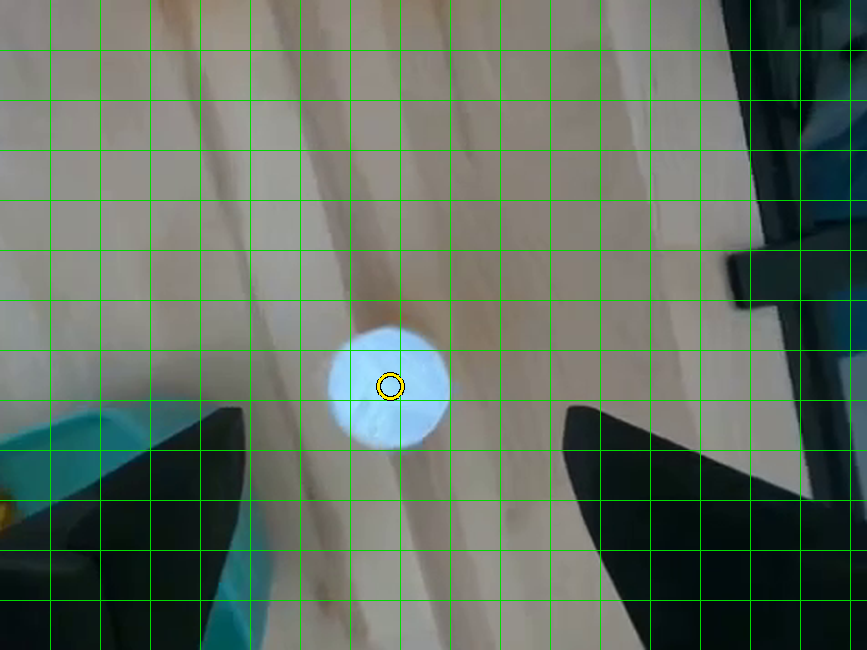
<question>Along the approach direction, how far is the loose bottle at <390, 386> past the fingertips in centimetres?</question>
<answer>9.9 centimetres</answer>
